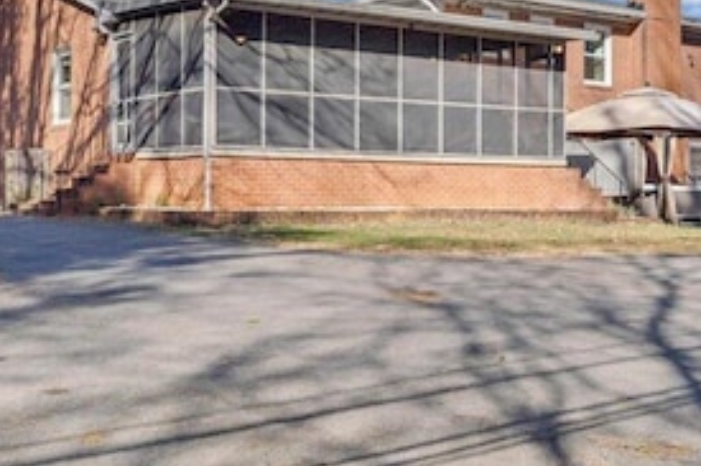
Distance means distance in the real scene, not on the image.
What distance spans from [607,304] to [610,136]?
1359cm

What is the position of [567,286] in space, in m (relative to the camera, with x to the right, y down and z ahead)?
(1.90, 0.45, 8.46)

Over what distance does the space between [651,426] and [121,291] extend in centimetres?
458

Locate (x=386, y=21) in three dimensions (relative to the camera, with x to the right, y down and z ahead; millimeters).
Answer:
(626, -3722, 16425)

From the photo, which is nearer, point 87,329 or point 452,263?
point 87,329

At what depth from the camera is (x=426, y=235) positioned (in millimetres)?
12784

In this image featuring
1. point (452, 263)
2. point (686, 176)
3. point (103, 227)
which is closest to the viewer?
point (452, 263)

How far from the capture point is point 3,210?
761 inches

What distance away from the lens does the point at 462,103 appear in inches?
700

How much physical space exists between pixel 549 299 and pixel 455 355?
7.63 feet

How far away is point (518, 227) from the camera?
15009 mm

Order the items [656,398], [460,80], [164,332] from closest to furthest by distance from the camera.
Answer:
[656,398]
[164,332]
[460,80]

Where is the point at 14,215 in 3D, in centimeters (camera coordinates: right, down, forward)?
(-613, -36, 1757)

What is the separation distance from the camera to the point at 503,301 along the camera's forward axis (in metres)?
7.53

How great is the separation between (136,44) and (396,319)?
11.6 metres

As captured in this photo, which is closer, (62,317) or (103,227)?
(62,317)

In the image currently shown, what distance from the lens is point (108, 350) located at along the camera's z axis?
5.61 meters

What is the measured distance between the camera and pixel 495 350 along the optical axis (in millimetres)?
5815

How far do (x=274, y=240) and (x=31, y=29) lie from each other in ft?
36.1

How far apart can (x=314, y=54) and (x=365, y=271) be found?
764 cm

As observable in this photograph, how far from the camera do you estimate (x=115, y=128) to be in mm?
17338

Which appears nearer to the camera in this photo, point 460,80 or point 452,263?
point 452,263

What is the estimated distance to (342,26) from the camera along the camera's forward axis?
16.2 meters
